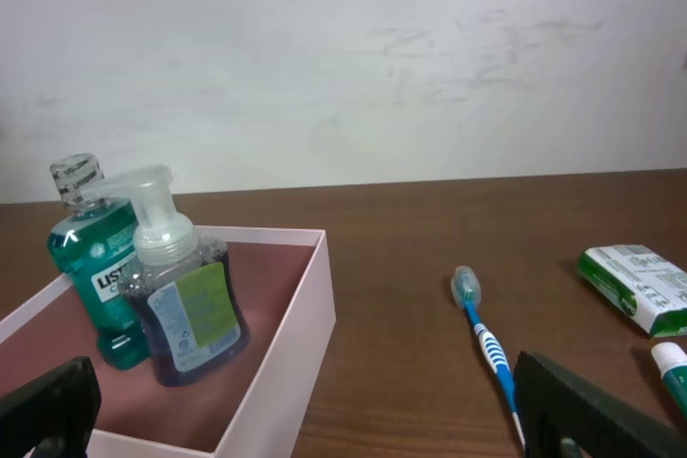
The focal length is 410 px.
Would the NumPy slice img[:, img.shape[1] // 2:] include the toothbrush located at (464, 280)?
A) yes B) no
A
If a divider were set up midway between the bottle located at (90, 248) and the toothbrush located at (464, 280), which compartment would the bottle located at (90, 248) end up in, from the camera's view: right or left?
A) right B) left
B
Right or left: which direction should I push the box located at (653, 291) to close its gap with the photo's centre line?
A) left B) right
A
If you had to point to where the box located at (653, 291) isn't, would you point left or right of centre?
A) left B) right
A
